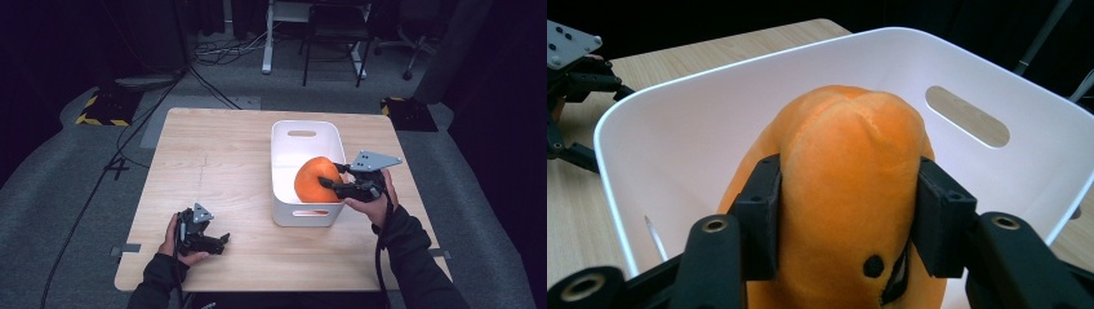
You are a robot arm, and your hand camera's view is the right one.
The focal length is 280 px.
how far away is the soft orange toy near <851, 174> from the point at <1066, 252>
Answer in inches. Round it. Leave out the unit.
13
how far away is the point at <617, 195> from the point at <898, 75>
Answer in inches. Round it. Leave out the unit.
9
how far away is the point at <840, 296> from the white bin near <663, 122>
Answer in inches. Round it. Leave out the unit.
6
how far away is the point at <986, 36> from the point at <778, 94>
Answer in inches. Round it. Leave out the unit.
75
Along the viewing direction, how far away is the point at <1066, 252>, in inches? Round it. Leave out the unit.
11
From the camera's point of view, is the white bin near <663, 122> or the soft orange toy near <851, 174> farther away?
white bin
